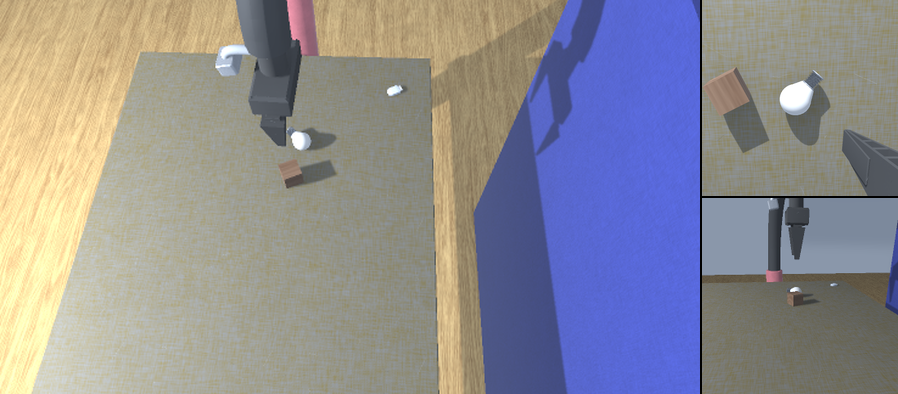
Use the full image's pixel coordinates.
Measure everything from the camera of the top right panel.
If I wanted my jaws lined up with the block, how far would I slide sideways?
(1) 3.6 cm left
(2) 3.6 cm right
1

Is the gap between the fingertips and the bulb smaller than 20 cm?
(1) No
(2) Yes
2

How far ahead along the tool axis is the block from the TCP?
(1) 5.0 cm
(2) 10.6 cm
2

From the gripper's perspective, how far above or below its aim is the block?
0.4 cm up

